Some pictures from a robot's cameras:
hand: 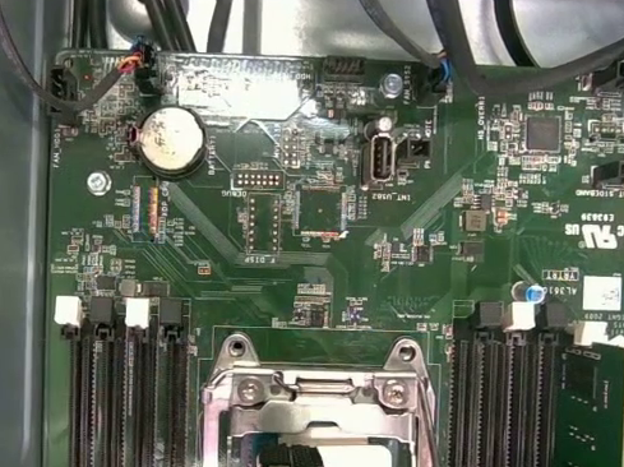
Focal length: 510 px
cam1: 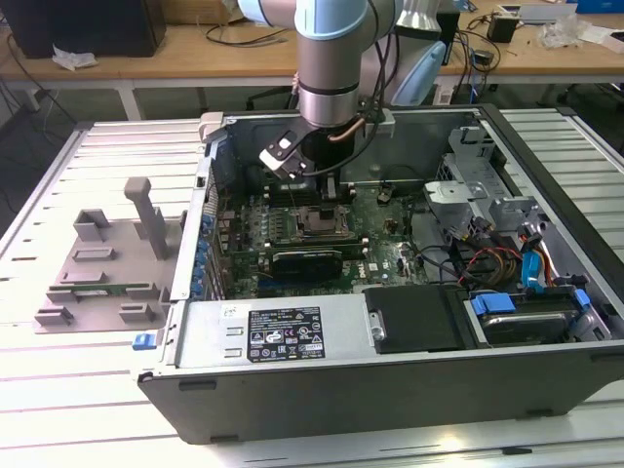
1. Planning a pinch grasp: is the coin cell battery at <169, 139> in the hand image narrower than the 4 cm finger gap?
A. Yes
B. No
A
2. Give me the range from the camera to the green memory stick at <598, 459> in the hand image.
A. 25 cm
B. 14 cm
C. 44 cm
B
